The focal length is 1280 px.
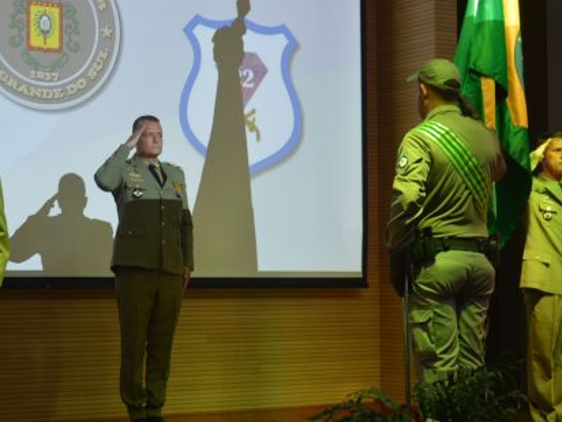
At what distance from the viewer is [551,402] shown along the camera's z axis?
598cm

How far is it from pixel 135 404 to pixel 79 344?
0.93 meters

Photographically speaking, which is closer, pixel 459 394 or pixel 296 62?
pixel 459 394

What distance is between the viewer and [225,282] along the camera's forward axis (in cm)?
718

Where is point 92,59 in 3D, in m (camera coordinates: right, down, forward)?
(-1.01, -0.81, 6.77)

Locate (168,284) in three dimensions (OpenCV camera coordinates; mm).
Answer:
(-529, 347, 5985)

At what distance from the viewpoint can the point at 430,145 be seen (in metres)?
4.79

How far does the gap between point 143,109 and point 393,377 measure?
2306 mm

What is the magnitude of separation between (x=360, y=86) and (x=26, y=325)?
2.52m

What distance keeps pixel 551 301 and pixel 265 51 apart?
2.35m

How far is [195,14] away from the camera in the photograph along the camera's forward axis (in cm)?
713

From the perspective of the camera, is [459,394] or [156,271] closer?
[459,394]

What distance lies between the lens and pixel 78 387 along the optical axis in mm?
6754

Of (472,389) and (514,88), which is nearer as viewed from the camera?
(472,389)

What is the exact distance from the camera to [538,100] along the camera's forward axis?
26.8 ft

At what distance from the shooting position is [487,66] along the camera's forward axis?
562cm

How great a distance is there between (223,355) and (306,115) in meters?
1.49

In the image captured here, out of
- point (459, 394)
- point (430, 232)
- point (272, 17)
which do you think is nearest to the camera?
point (459, 394)

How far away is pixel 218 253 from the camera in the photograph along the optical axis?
23.5ft

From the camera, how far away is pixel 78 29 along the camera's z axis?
6756 mm

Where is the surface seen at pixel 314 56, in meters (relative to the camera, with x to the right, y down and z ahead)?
(0.20, -0.91, 7.57)

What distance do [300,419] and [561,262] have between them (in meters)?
2.13

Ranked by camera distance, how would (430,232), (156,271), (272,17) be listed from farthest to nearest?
(272,17) → (156,271) → (430,232)
